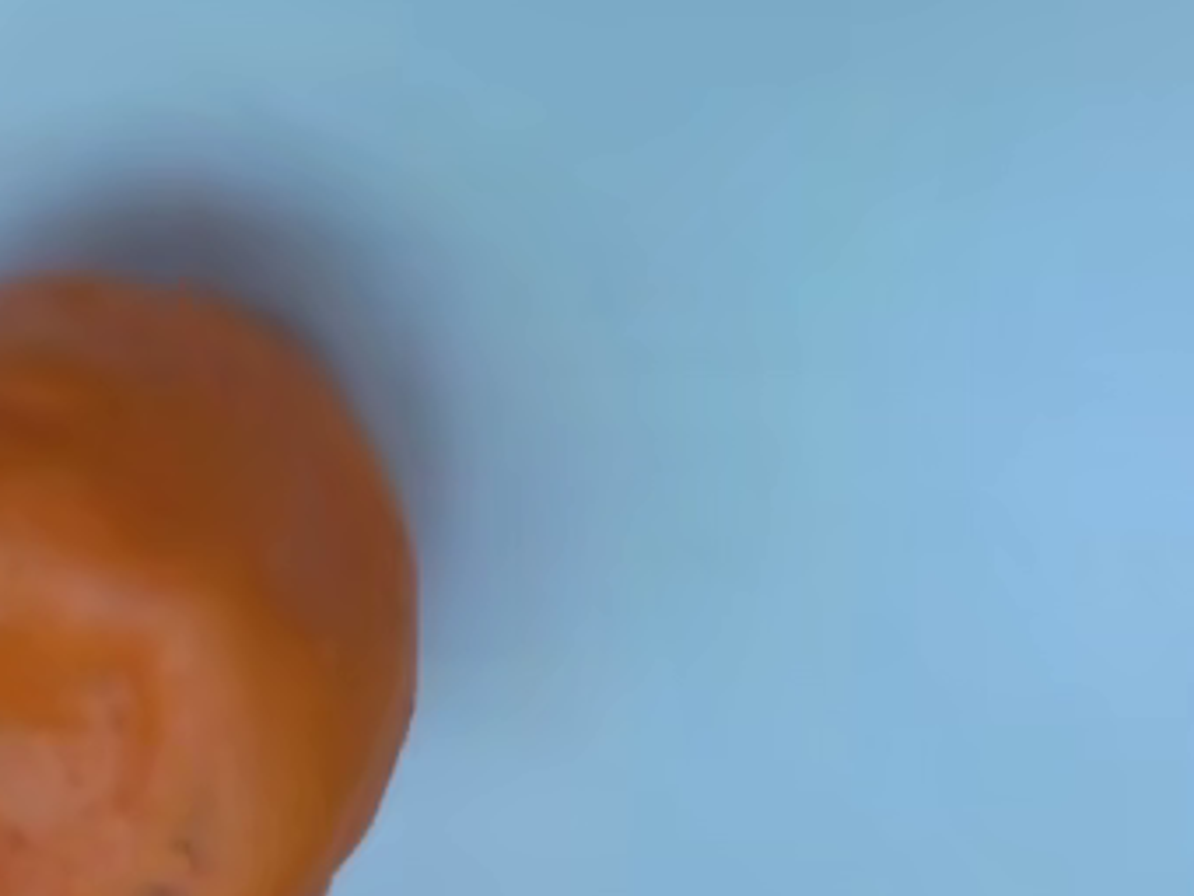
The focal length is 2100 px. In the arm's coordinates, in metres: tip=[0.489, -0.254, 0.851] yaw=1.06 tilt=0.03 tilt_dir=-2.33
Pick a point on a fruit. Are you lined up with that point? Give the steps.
Fruit: at (57, 614)
Spot straight below the gripper: (461, 128)
Gap right in the image: about -0.034 m
Gap up in the image: about -0.021 m
Image right, in the arm's axes = (cos(yaw), sin(yaw)) = (cos(1.06), sin(1.06)) = (0.489, 0.872)
Image up, in the arm's axes = (-sin(yaw), cos(yaw)) = (-0.872, 0.489)
Move = gap right * image right + gap up * image up = -0.034 * (0.489, 0.872) + (-0.021) * (-0.872, 0.489) = (0.002, -0.040) m
Target = tip + move = (0.489, -0.254) + (0.002, -0.040) = (0.491, -0.294) m
Distance to move = sqrt(0.002^2 + (-0.040)^2) = 0.040 m
Lined up (within 0.02 m)? 0.040 >= 0.02, so no
